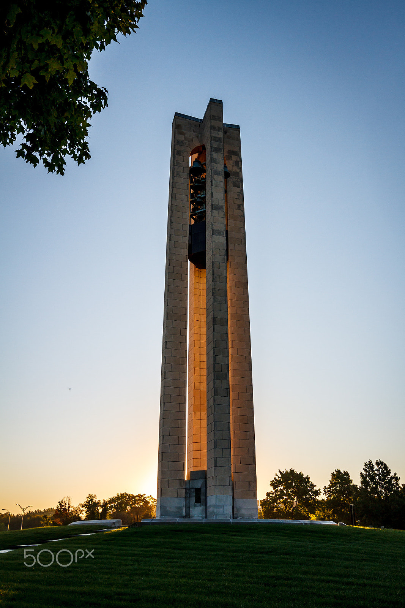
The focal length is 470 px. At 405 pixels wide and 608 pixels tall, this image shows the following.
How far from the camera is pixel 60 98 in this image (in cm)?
987

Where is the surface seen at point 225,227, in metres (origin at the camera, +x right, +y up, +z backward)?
(1.64, 5.47, -33.50)

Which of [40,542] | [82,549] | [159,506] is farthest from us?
[159,506]

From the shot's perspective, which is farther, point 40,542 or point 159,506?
point 159,506

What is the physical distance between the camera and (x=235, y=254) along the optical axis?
3372 cm

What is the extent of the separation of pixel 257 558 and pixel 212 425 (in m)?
14.9

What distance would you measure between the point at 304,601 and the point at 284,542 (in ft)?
26.0

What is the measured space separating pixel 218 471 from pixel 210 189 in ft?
62.7

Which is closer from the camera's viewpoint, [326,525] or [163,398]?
[326,525]

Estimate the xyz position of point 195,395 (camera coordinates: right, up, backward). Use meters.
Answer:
(-0.49, -6.21, -31.84)

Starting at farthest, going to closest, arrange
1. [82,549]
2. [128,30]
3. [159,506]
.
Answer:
1. [159,506]
2. [82,549]
3. [128,30]

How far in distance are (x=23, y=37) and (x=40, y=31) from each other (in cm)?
30

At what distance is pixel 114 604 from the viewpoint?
326 inches

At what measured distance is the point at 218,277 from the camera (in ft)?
103

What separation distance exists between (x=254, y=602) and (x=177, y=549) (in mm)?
6857

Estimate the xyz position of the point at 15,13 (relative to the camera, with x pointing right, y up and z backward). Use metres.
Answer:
(-2.90, 4.51, -7.25)

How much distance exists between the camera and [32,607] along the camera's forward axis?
7926mm

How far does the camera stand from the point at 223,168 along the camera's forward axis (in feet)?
114

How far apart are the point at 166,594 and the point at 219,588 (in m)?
1.18

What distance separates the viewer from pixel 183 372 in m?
30.5

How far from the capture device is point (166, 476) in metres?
28.1

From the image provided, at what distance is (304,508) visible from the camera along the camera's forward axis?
258 ft

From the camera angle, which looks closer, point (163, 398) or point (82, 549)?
point (82, 549)
